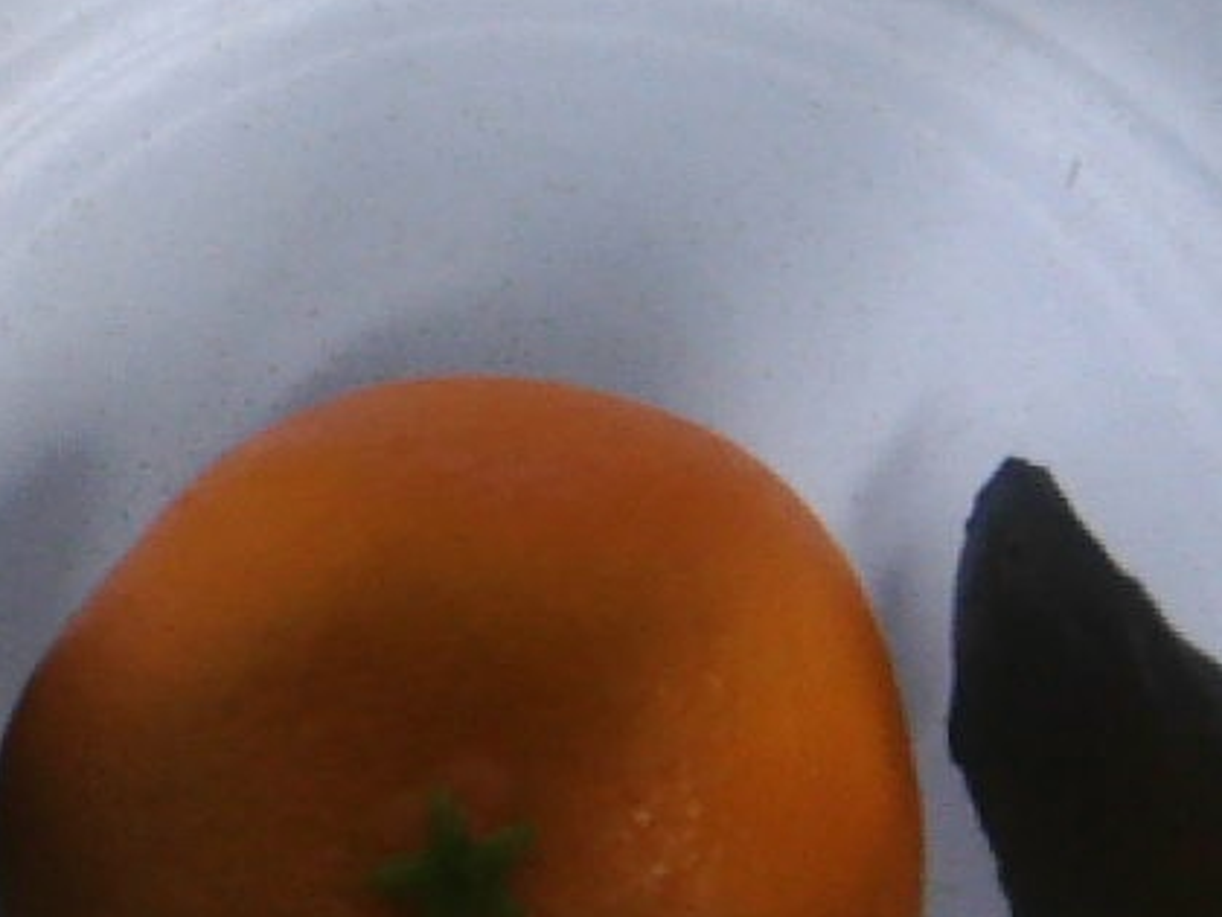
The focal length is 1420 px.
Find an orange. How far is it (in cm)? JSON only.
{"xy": [464, 749], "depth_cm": 9.2}
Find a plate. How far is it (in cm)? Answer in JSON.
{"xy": [795, 65], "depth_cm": 17.6}
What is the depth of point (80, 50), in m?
0.166
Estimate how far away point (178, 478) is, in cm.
16.2
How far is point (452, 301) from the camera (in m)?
0.168
